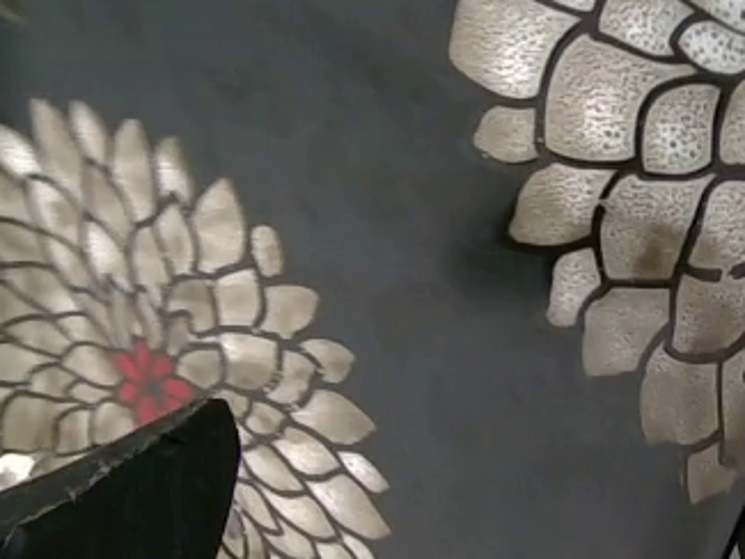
**Question:** gripper pushed 70 mm where it points... still short of the black floral plate at pixel column 322, row 111? (Y/N)
**Answer:** N.

**Question:** Relative to where the hand is now, is the black floral plate at pixel column 322, row 111 left or right?
**Answer:** left

